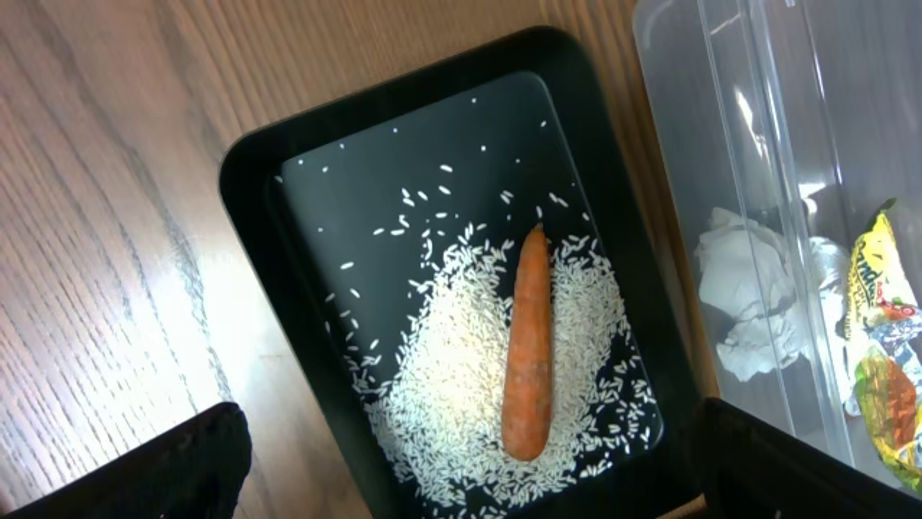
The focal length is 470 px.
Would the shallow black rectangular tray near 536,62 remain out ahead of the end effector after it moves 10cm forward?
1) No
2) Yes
2
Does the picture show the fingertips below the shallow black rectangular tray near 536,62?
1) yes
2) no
1
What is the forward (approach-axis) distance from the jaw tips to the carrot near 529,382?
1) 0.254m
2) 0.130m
2
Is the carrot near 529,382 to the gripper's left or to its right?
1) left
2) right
2
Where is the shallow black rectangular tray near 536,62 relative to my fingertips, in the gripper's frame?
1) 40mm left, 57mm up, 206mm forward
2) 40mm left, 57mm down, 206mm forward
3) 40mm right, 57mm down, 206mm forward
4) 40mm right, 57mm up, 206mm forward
4
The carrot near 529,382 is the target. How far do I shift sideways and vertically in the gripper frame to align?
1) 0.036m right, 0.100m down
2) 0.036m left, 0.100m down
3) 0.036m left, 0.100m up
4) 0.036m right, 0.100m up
1
